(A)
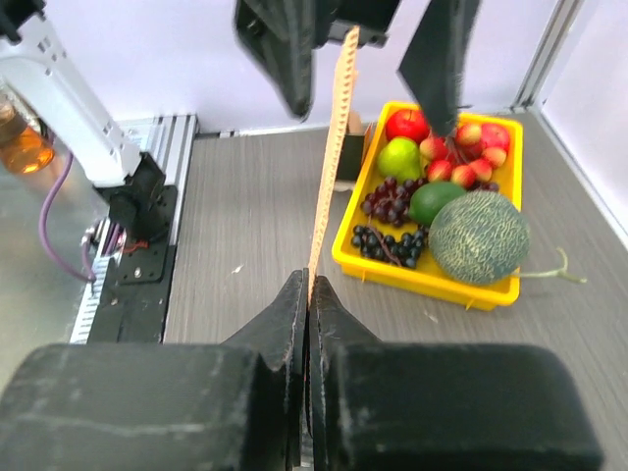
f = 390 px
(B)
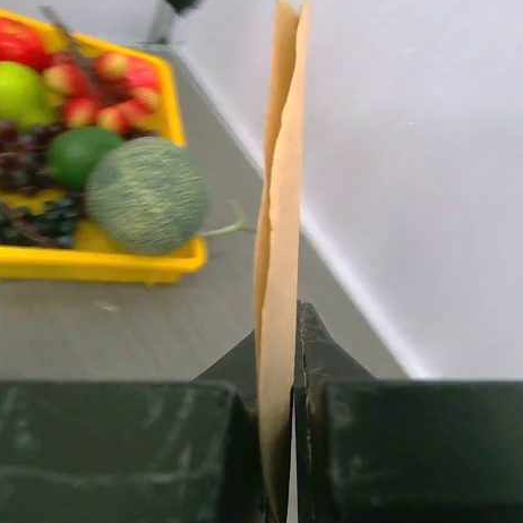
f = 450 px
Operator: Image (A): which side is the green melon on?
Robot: right
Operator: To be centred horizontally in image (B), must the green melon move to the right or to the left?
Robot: right
